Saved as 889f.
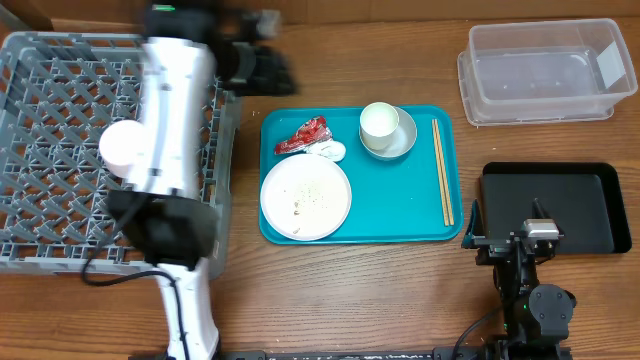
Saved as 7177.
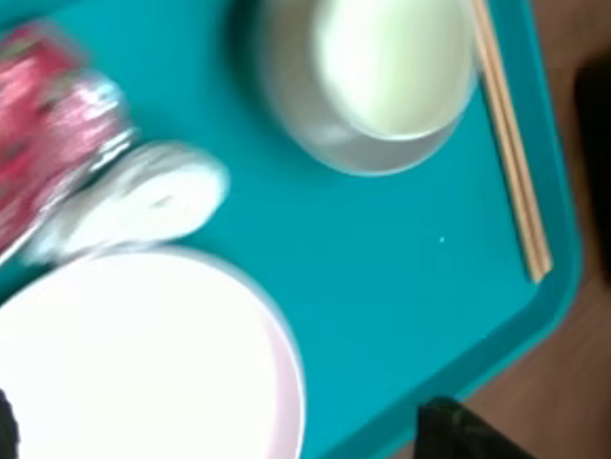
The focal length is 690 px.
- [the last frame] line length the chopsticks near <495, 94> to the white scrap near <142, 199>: 24.9 cm
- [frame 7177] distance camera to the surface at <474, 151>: 43.4 cm
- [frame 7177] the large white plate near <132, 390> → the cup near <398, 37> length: 19.7 cm
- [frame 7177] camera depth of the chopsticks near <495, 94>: 43.1 cm
